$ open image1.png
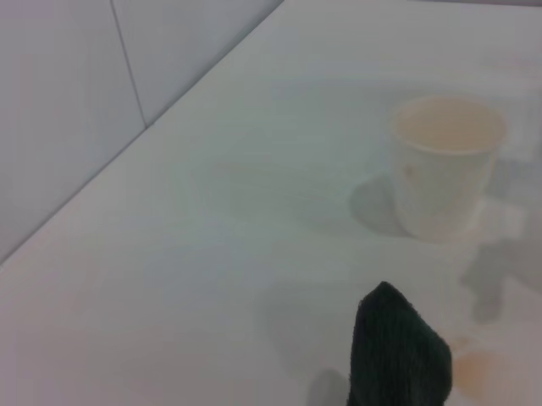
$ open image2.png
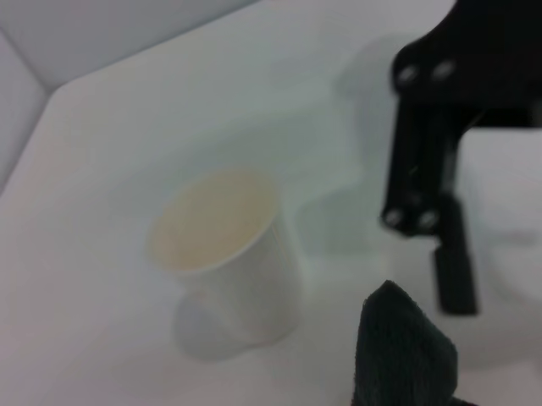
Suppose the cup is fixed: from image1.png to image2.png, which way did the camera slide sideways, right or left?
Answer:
Right
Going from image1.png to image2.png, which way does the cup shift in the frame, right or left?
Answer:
Left
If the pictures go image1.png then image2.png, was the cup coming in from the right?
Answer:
Yes
